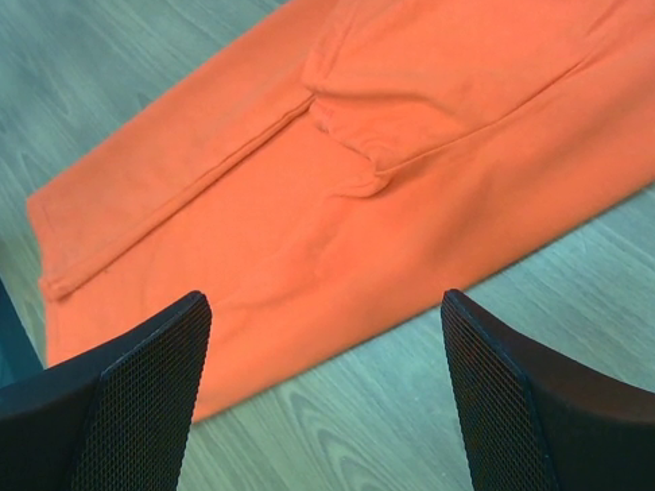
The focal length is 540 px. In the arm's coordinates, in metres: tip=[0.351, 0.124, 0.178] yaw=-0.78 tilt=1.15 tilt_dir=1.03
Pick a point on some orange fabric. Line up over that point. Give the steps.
Orange fabric: at (506, 68)
Where the gripper would land: (472, 324)
Offset right in the picture: about 0.030 m
Offset up in the picture: about 0.136 m
Picture right, in the arm's axes = (cos(yaw), sin(yaw)) = (cos(-0.78), sin(-0.78)) = (0.711, -0.703)
Picture up, in the arm's axes = (-sin(yaw), cos(yaw)) = (0.703, 0.711)
Move = offset right * picture right + offset up * picture up = 0.030 * (0.711, -0.703) + 0.136 * (0.703, 0.711) = (0.117, 0.076) m
Goal = tip + move = (0.351, 0.124) + (0.117, 0.076) = (0.468, 0.200) m
Distance to move = sqrt(0.117^2 + 0.076^2) = 0.140 m
Lined up before moving (within 0.02 m)? 0.140 >= 0.02, so no
